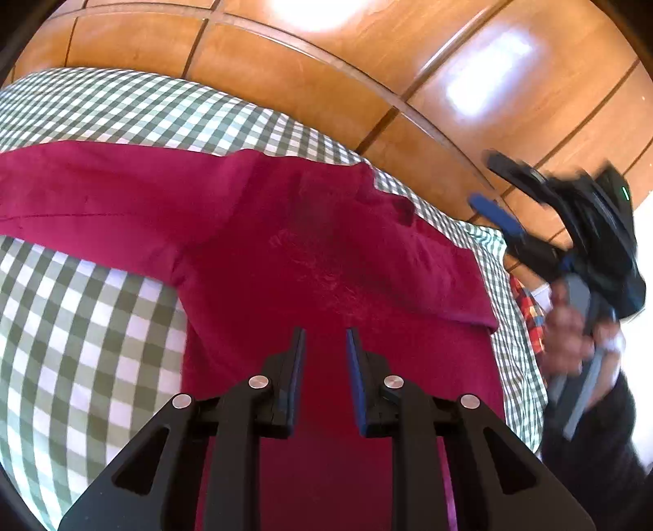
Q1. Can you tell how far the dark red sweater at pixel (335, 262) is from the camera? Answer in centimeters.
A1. Roughly 24.2 centimeters from the viewpoint.

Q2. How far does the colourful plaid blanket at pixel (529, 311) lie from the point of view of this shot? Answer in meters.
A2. 0.578 meters from the camera.

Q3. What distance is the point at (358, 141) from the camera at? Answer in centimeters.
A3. Looks like 48.4 centimeters.

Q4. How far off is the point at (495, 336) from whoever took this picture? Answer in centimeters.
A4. About 42.4 centimeters.

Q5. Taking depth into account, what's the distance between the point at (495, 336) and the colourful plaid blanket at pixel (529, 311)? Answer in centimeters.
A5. Somewhere around 31.5 centimeters.

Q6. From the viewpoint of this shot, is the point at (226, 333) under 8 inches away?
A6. Yes.

